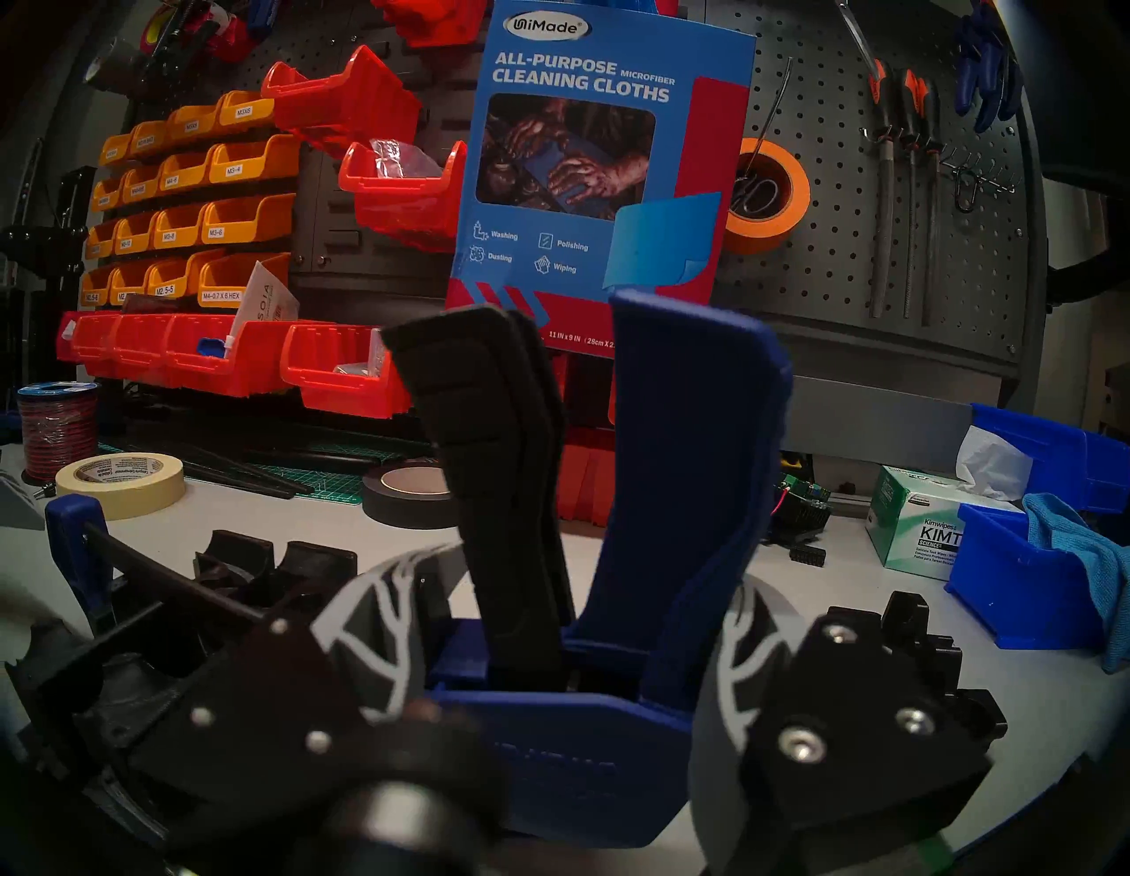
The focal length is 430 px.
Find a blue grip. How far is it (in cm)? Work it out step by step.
Location: (704, 521)
Edges: (616, 495), (769, 516)
Span in the image = √((769 - 616)² + (516 - 495)²) = 154 px
Real span ≈ 3.0 cm
Depth = focal length · real span / span in the image = 430 · 3.0 / 154 = 8.4 cm
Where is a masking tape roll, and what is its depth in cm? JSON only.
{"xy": [131, 485], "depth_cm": 28.0}
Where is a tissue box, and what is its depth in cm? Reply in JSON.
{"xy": [916, 530], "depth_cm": 33.8}
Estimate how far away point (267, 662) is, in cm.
6.5
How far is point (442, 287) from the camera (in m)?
0.508
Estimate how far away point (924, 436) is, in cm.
42.9
